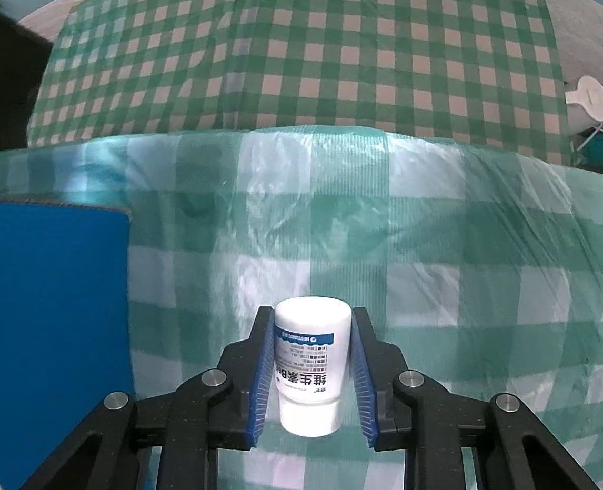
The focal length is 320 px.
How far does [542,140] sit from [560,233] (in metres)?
0.423

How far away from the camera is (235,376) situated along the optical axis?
0.259 feet

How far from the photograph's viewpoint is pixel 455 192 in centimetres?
13.1

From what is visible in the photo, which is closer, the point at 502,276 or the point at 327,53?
the point at 502,276

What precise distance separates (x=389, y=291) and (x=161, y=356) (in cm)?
12.3

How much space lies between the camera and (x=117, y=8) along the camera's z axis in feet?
1.667

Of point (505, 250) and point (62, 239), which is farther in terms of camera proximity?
point (505, 250)

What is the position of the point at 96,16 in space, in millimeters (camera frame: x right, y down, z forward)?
(-505, -545, 517)

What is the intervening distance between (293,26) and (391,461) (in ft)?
1.894

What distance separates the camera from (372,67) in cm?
45.3

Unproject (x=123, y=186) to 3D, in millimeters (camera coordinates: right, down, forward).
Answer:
(-96, -31, 154)

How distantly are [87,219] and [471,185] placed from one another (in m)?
0.173

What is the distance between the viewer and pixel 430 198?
133 mm

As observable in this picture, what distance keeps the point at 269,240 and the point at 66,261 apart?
0.092m

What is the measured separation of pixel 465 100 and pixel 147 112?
55.0 centimetres

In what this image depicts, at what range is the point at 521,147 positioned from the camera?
1.370ft

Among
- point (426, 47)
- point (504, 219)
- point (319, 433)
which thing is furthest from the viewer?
point (426, 47)

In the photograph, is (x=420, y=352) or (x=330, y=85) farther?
(x=330, y=85)

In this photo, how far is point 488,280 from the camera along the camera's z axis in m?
0.132

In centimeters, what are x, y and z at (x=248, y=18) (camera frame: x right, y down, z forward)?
(-9.4, -38.7, 45.3)

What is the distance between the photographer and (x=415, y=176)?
13.4 centimetres

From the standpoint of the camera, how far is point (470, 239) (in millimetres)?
132

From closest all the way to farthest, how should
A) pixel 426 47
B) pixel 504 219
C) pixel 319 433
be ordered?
pixel 319 433 < pixel 504 219 < pixel 426 47
